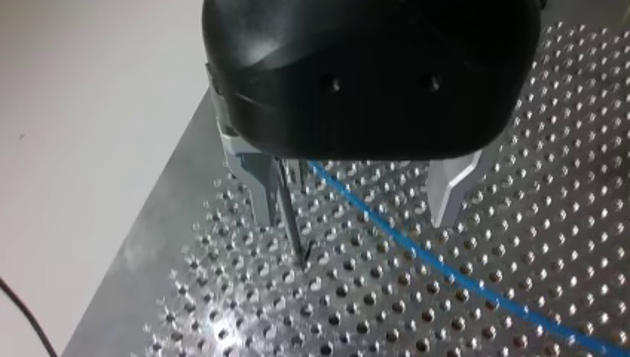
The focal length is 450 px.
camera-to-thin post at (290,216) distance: 29 cm.
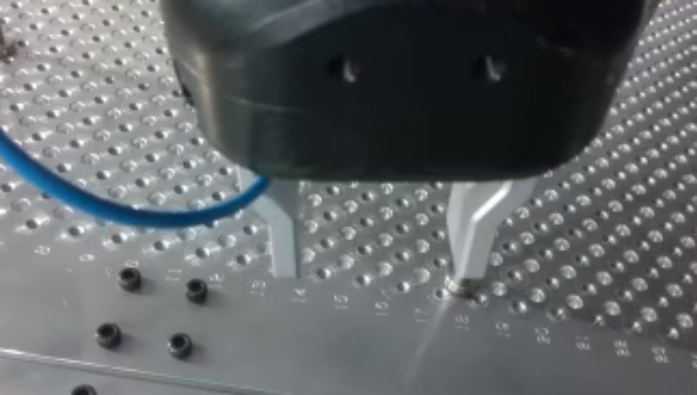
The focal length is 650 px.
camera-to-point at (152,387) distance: 26 cm.
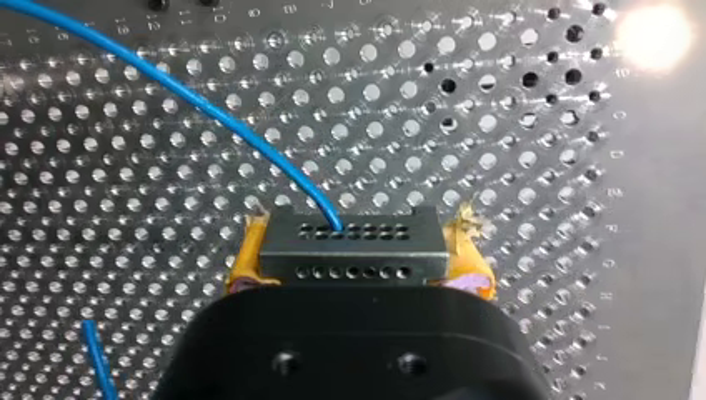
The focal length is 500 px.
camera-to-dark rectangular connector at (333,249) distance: 11 cm.
